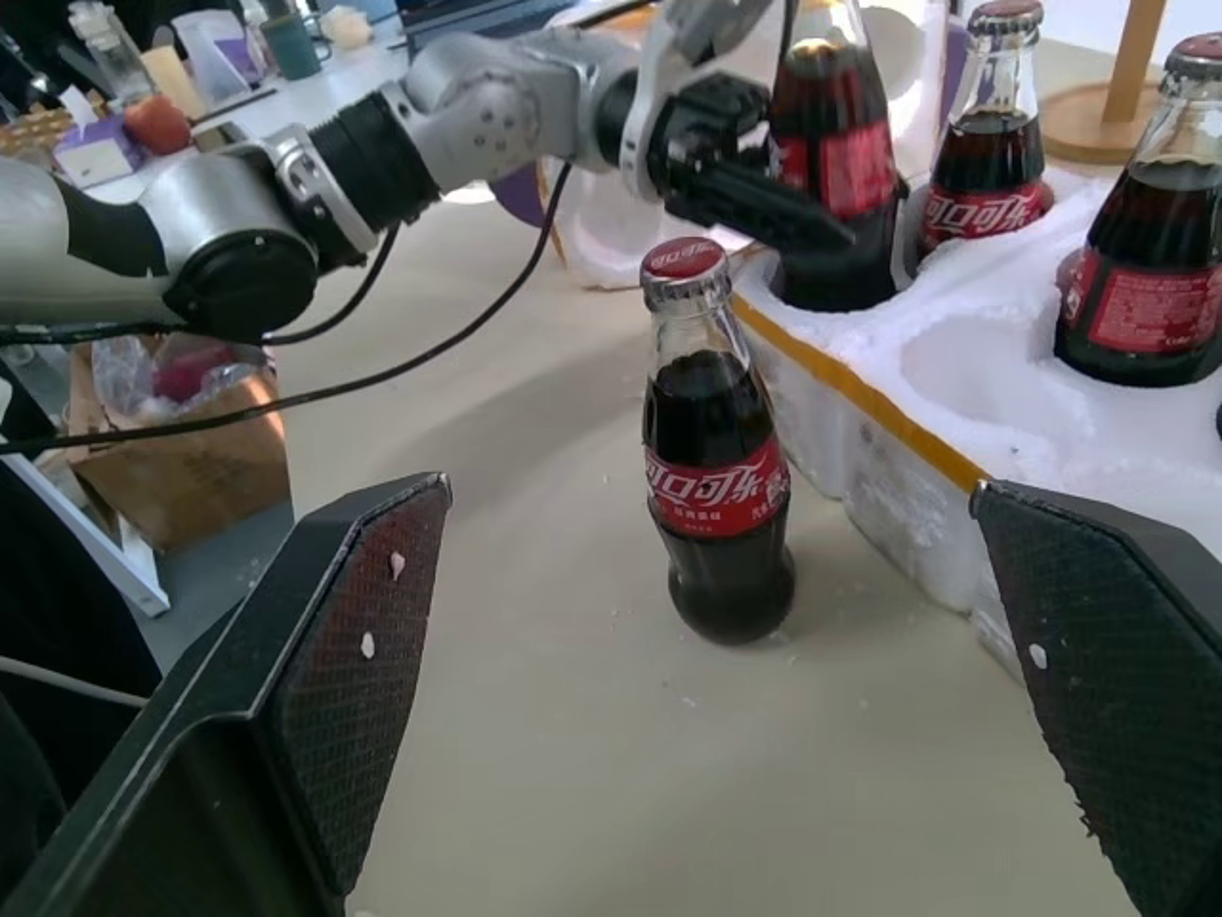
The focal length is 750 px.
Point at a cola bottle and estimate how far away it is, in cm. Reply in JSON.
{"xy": [715, 459], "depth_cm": 26.1}
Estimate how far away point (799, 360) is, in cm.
31.6
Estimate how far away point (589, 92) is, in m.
0.36
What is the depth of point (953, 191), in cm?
33.0
